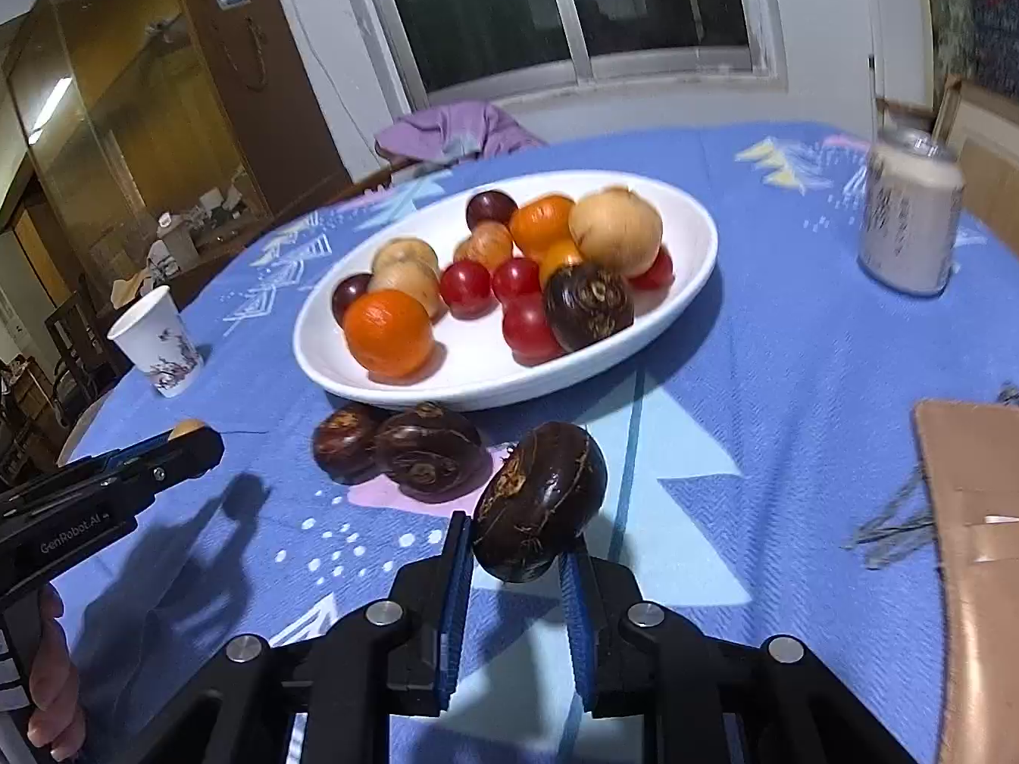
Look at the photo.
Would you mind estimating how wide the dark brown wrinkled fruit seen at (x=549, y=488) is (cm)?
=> 2.5cm, roughly.
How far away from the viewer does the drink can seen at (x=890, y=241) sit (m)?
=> Around 0.188m.
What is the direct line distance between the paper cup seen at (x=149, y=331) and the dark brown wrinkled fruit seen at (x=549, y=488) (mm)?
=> It comes to 376mm.
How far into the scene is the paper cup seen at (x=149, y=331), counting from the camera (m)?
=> Estimated at 0.296m.
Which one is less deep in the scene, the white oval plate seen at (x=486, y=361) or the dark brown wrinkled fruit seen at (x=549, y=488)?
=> Should be the dark brown wrinkled fruit.
